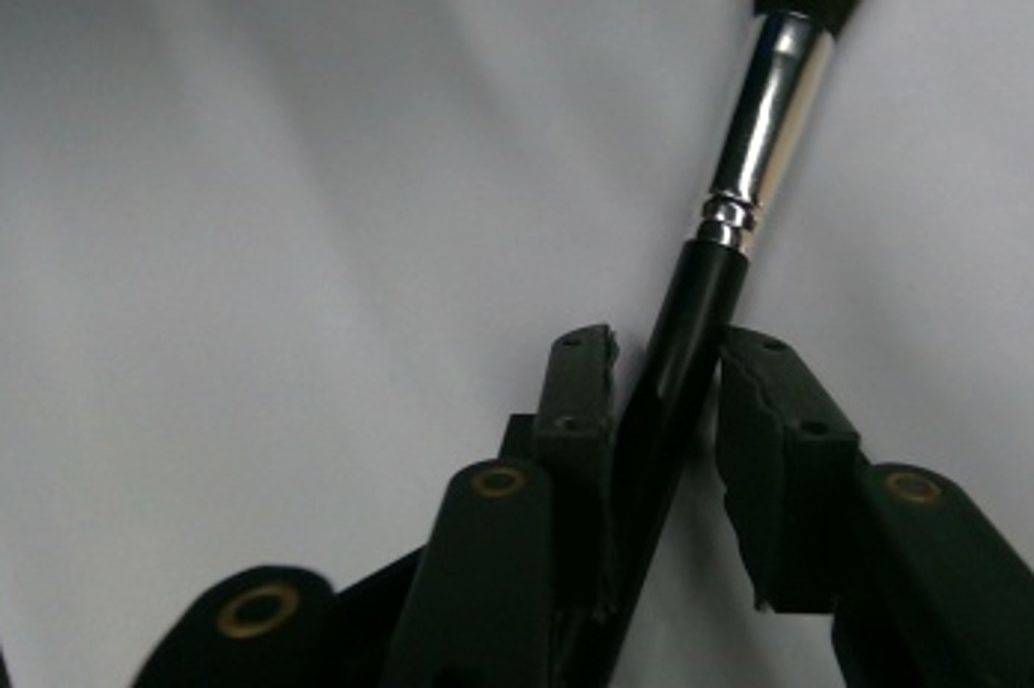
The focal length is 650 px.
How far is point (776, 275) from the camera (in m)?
0.117
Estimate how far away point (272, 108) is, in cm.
12.9
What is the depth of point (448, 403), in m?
0.115
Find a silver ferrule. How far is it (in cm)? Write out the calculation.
Position in the image: (794, 46)
Edges: (731, 121), (796, 142)
Span in pixels = √((796 − 731)² + (142 − 121)²) = 68 px
Physical span ≈ 1.0 cm
Distance from the camera = focal length × physical span / span in pixels = 650 × 1.0 / 68 = 9.6 cm
